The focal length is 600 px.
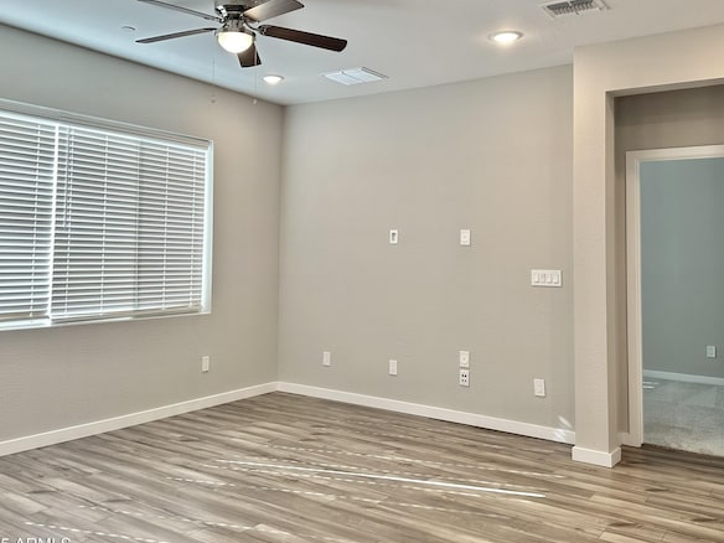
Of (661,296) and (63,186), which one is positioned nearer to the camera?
(63,186)

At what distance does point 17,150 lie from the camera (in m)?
3.96

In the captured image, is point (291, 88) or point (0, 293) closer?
point (0, 293)

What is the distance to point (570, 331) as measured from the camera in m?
4.35

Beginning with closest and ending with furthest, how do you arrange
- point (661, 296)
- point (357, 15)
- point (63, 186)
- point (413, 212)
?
point (357, 15) → point (63, 186) → point (413, 212) → point (661, 296)

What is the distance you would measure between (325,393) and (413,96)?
283 centimetres

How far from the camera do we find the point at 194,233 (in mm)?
5166

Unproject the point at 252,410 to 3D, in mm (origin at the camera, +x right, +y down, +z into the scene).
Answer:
(-950, 1209, 5163)

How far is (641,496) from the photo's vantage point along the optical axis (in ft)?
10.8

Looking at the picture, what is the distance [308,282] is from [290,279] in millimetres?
217

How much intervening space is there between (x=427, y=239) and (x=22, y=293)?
120 inches

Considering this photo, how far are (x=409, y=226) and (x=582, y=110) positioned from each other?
173 cm

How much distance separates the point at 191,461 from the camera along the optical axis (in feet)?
12.6

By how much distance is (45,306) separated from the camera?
4.11 m

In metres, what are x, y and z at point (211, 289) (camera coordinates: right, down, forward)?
(-1.34, 0.16, 5.30)

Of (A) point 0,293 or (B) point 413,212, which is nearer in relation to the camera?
(A) point 0,293

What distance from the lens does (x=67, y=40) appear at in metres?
4.14

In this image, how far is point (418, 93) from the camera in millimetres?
5108

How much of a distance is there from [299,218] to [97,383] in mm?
2397

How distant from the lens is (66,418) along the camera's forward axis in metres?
4.23

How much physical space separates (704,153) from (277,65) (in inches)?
122

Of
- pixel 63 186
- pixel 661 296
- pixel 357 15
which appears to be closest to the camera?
pixel 357 15

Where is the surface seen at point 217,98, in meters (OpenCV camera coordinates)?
(-1.28, -1.53, 5.30)
